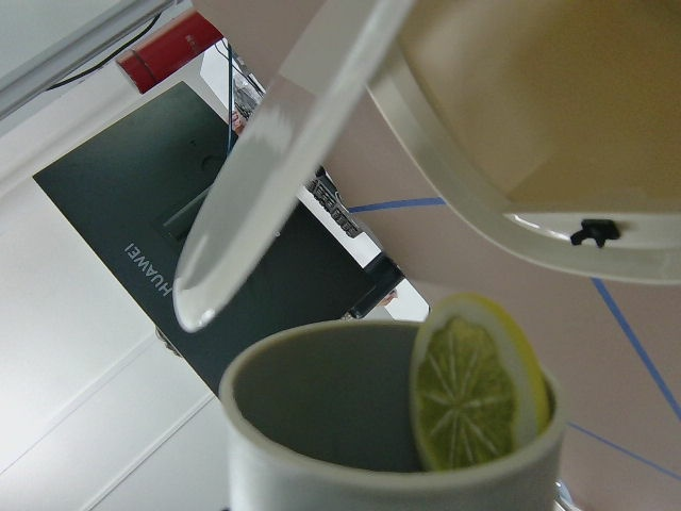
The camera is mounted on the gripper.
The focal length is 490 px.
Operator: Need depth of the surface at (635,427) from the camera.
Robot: Around 54.0cm.
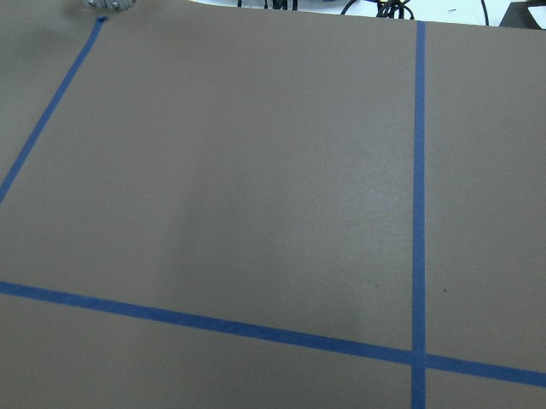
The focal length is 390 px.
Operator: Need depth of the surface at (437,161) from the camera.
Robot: Around 38.2cm.
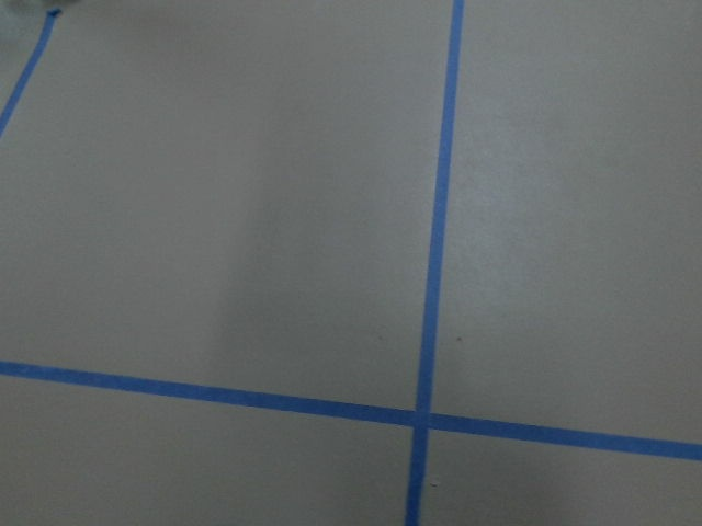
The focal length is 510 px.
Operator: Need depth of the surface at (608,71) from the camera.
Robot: Around 43.4cm.
